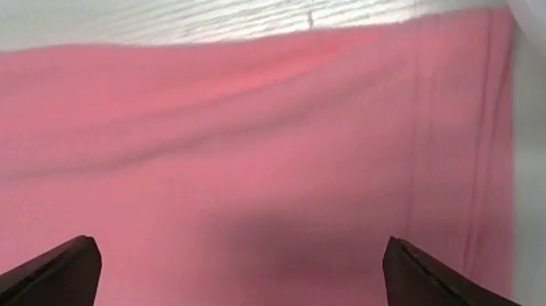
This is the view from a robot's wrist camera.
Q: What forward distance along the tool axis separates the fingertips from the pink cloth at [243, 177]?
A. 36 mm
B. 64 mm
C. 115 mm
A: B
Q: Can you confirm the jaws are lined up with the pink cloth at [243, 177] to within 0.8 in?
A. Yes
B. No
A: B
